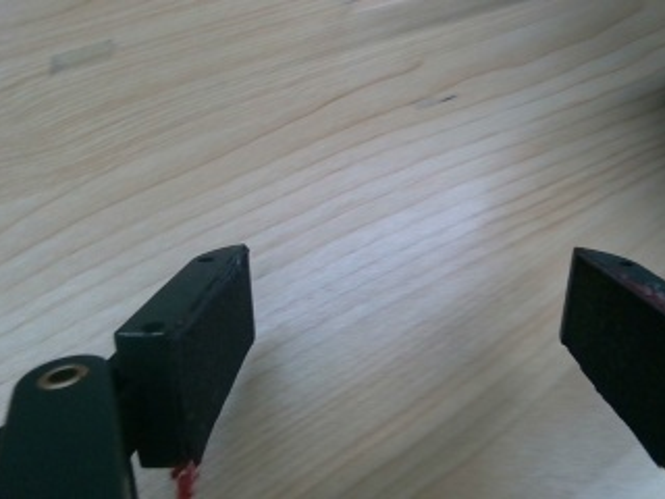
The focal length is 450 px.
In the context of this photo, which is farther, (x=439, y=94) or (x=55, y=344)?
(x=439, y=94)

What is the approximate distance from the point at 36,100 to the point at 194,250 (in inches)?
3.13

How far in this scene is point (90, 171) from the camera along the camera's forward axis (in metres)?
0.138

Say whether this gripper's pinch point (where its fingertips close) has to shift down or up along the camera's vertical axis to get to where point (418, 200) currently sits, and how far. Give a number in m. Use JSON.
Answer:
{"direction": "up", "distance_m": 0.022}

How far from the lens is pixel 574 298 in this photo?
8.2 centimetres

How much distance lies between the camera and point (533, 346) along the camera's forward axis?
116mm

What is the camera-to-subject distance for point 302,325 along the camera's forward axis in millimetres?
117

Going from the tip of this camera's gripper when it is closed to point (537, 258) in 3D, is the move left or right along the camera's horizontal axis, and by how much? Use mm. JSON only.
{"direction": "right", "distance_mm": 43}

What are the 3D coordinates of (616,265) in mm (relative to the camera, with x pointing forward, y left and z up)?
(75, -49, -3)

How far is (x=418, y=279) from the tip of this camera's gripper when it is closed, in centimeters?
1.5

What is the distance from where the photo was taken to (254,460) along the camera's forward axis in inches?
3.97

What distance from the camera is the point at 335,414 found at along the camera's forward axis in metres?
0.106

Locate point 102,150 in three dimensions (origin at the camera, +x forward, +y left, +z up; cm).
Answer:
(14.3, 7.0, 3.0)

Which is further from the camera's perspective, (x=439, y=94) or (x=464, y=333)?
(x=439, y=94)

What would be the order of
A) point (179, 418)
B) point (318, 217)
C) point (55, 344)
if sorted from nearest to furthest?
point (179, 418) → point (55, 344) → point (318, 217)

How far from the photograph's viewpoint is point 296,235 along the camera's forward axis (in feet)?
0.428

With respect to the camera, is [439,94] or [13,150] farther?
[439,94]

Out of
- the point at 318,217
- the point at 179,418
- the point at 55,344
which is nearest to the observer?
the point at 179,418

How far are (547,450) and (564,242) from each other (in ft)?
0.205

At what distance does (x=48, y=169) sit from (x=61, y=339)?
0.181ft

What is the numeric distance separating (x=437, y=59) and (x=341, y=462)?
0.488 ft

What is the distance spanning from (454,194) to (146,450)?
0.110 m

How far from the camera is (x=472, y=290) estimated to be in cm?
12.4

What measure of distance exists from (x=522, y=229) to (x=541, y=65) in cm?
8.5

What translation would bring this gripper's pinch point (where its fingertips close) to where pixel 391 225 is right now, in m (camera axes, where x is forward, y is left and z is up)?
(0.023, 0.001, 0.014)

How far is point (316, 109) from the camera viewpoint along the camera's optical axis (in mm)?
157

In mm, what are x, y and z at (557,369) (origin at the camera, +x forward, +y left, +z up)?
(113, -59, -31)
